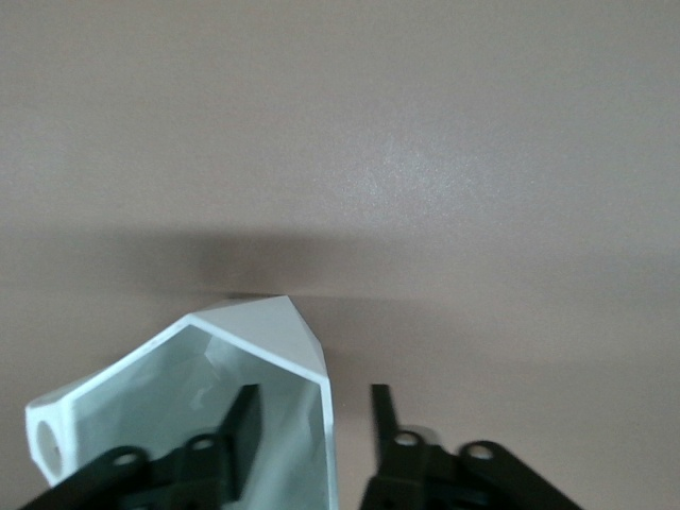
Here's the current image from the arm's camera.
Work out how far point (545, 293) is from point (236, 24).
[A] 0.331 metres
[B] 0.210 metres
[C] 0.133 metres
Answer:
B
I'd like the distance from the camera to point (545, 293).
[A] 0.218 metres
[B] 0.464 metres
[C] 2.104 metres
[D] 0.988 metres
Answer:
A
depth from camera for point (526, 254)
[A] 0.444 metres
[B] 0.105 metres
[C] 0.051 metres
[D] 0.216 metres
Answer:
D
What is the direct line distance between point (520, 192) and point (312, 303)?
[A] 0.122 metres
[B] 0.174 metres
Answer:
A
